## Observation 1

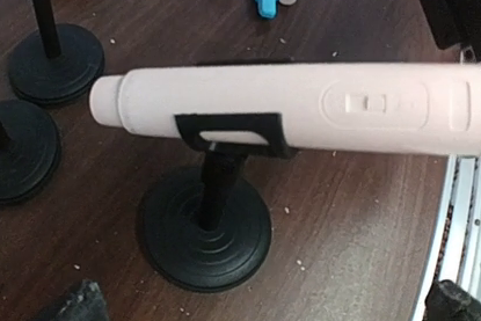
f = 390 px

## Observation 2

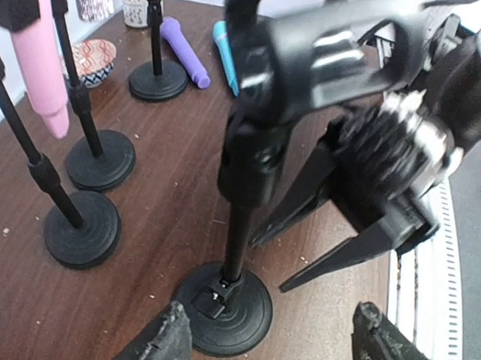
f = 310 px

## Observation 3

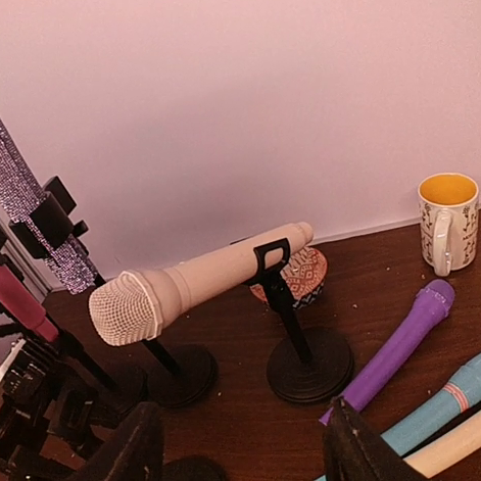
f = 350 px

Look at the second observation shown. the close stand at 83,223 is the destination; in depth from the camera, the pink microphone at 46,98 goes farther
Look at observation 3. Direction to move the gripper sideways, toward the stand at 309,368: right.
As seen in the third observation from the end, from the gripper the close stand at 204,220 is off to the left.
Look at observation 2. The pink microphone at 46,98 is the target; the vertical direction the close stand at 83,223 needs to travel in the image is up.
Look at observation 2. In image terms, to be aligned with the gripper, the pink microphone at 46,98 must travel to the right.
